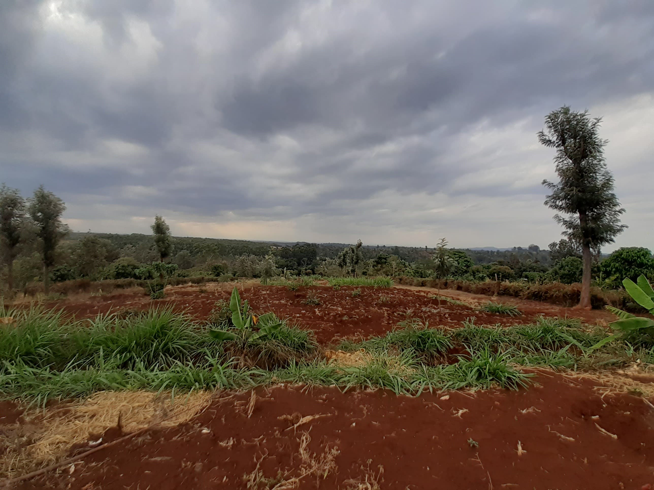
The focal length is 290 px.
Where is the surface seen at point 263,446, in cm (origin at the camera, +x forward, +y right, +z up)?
(191, -42, -135)

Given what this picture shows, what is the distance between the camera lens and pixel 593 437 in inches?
80.3

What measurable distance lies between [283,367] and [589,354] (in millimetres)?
3873

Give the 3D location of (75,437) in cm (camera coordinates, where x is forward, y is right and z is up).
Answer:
(202, -178, -136)

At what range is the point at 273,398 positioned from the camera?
2.46 m

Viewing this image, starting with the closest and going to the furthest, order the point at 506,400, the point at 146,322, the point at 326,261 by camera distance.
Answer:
the point at 506,400 → the point at 146,322 → the point at 326,261

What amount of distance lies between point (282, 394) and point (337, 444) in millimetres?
771

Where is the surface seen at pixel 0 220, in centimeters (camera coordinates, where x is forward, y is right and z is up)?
(1316, -1505, 114)

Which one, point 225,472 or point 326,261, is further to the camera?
point 326,261

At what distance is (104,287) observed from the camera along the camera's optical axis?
15.9 metres

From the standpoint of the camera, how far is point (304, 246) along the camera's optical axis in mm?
62500

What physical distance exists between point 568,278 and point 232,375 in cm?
2443

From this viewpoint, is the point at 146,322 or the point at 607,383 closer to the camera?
the point at 607,383

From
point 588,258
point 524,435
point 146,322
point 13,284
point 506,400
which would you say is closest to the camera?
point 524,435

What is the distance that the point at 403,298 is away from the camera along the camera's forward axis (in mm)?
9266

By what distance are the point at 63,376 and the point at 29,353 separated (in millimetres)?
899

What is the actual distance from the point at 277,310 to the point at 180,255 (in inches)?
1573

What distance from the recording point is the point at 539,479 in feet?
5.39

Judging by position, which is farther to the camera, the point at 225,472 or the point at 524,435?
the point at 524,435

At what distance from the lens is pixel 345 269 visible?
808 inches

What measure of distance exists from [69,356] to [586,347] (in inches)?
260

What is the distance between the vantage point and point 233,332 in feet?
12.9

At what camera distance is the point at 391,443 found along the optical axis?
1.92m
